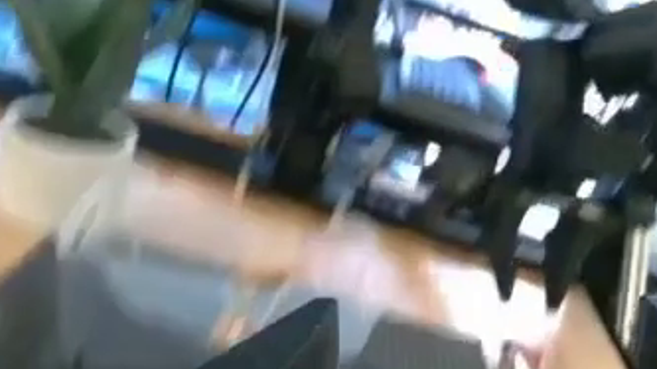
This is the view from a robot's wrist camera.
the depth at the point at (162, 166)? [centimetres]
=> roughly 69.3 cm
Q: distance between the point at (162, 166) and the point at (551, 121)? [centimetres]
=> roughly 41.2 cm
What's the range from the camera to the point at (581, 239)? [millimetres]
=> roughly 458 mm
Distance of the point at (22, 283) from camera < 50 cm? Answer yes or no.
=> yes
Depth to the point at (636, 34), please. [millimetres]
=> roughly 420 mm
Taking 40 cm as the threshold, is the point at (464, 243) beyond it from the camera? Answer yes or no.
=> yes
